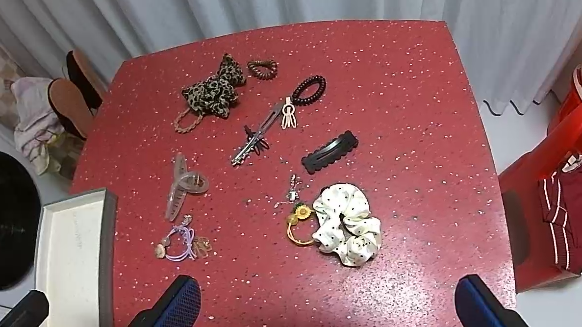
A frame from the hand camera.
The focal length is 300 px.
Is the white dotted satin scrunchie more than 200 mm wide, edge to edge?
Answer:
nope
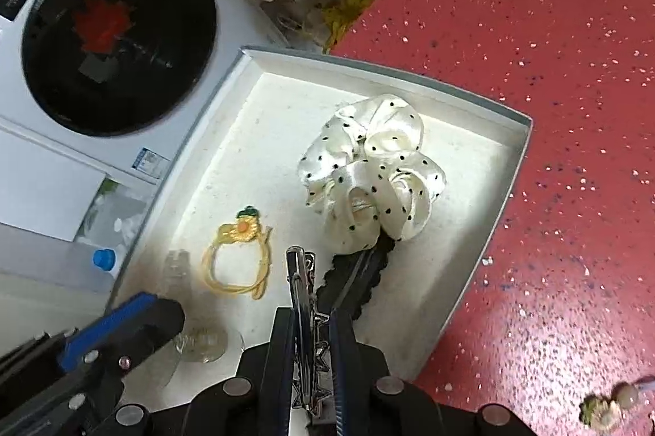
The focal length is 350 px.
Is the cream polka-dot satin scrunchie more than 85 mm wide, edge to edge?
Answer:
nope
